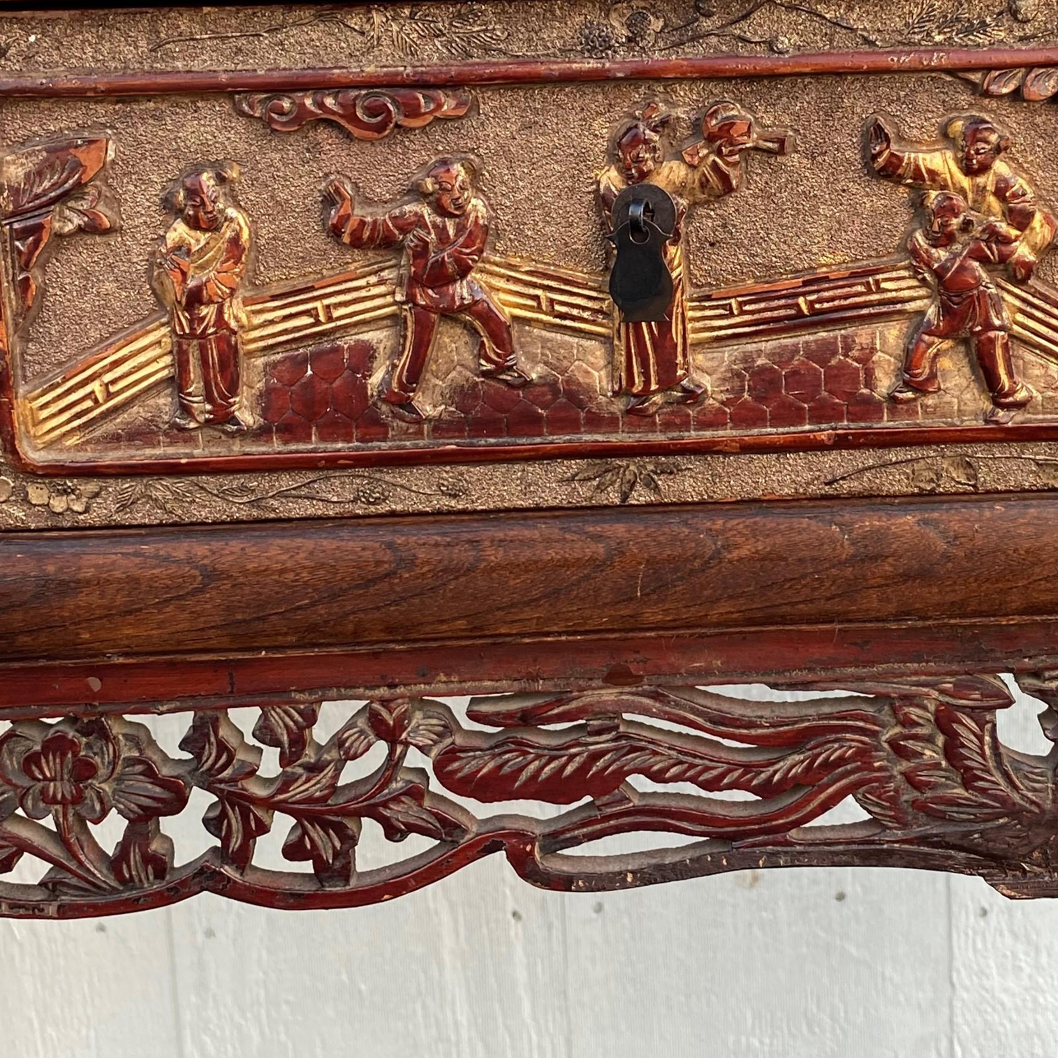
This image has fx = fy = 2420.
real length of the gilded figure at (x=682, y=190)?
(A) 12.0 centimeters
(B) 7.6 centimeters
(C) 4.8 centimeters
B
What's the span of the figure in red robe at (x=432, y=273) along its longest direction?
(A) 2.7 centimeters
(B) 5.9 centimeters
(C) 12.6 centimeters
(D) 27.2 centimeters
B
